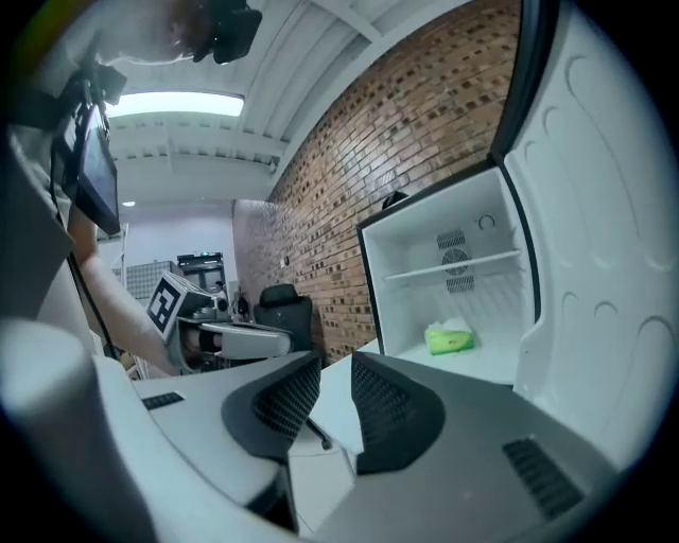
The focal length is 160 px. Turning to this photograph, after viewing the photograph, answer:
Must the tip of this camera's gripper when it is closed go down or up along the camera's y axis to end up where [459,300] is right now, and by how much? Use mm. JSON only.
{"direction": "down", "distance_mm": 42}

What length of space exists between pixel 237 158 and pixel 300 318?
7.161 feet

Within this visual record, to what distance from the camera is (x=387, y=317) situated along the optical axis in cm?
45.0

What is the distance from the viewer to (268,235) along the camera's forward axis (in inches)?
84.84

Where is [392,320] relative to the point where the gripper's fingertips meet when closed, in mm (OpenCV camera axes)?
(177, 102, 350)

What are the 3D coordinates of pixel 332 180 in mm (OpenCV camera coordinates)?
(-25, -620, 1019)

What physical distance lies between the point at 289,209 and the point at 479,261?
5.401 feet

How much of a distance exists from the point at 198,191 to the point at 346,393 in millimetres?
2548

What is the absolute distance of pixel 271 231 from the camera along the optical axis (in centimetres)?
205.3

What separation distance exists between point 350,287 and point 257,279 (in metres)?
2.606

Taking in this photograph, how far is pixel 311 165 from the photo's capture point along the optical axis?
1.200 m

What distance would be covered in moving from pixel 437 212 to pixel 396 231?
0.140 metres

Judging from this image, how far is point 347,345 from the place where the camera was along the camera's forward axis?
1078mm

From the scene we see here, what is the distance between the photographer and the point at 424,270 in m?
0.369

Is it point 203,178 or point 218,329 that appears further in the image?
point 203,178

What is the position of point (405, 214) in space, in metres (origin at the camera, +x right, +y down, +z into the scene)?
(0.172, -0.137, 0.362)

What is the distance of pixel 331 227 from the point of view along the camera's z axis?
1.084 metres

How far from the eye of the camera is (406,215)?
0.369 m

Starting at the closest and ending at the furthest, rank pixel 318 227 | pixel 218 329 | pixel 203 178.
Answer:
pixel 218 329
pixel 318 227
pixel 203 178

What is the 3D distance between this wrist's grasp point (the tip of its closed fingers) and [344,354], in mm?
1172

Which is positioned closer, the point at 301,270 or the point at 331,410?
the point at 331,410

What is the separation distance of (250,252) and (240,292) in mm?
1862

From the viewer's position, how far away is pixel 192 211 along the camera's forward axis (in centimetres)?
402.3

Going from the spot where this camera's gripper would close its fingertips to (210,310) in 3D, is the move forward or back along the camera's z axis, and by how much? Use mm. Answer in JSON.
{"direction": "forward", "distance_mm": 63}

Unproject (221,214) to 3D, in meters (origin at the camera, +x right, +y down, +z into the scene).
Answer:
(-3.965, -1.912, 4.631)

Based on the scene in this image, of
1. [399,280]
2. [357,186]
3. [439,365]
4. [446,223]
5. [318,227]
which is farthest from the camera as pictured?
[318,227]
